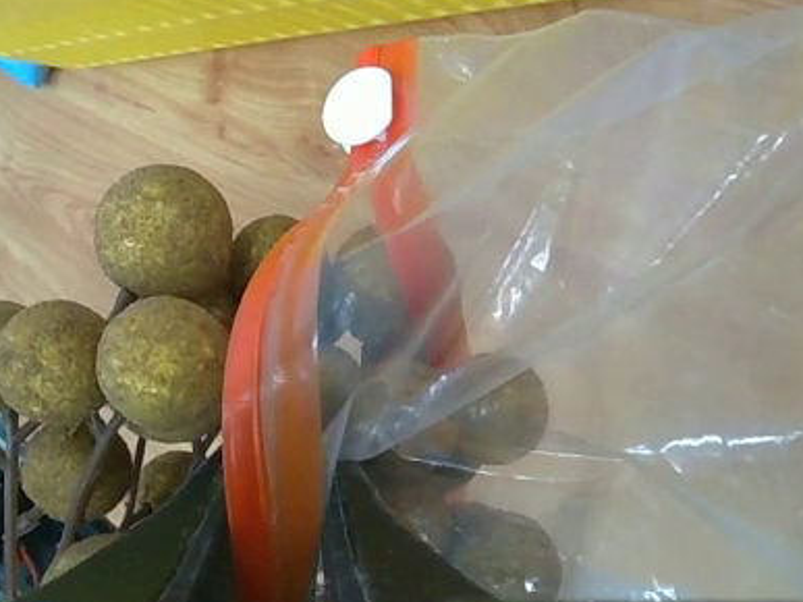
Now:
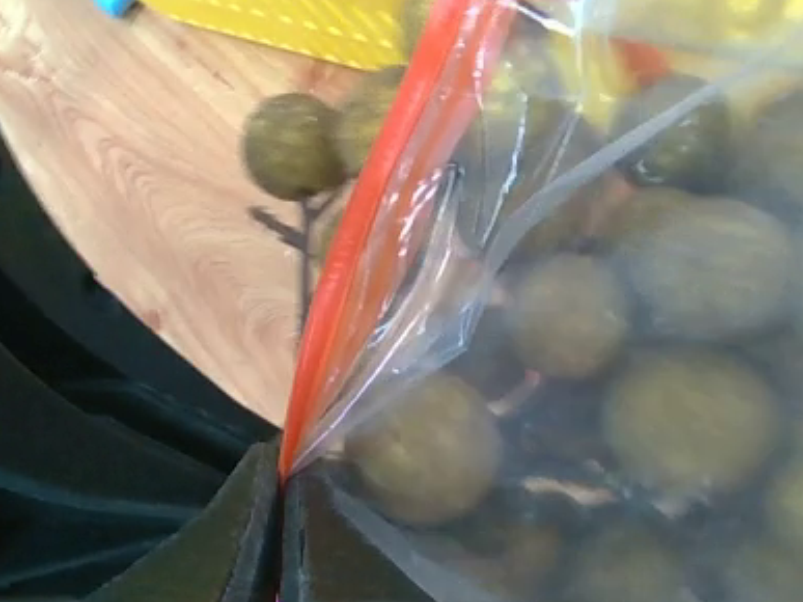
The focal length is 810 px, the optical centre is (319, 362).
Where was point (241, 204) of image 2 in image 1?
hidden
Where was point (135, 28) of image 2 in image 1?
[59, 89]
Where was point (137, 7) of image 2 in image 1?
[54, 71]
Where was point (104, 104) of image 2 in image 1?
[58, 172]
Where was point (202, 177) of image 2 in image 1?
hidden
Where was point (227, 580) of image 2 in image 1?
on the gripper
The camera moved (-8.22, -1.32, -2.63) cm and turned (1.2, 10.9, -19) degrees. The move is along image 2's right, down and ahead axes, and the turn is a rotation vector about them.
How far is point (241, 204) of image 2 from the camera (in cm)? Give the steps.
Same point in image 1: hidden, so can't triangulate
Depth ~ 47.6 cm
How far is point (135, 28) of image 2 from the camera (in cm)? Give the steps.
Same point in image 1: (59, 89)
Lens distortion: small
With the camera's turn undone = (59, 89) rotated by (-1.2, -10.9, 19) degrees = (-7, -12)
Disparity in x = -7 - 135 = -142 px
Pixels from centre = -7 - 319 = -326 px
Depth = (focal length * move right - pixels from centre * move ahead) / disparity = (810 * (-8.22) - (-326) * (-2.63)) / (-142) = (-6658.2 - 857.38) / (-142) = -7515.58 / (-142) = 52.9 cm
